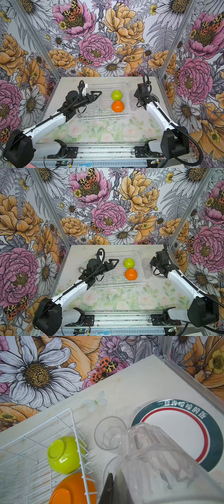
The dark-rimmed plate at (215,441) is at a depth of eight inches.
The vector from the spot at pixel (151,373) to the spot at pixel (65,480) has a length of eighteen inches.
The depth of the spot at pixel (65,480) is nine inches.
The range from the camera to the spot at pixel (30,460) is fifteen inches.
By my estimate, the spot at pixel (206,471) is seven inches from the camera.
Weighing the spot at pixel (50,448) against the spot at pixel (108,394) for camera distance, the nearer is the spot at pixel (50,448).
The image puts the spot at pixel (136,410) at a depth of thirteen inches.
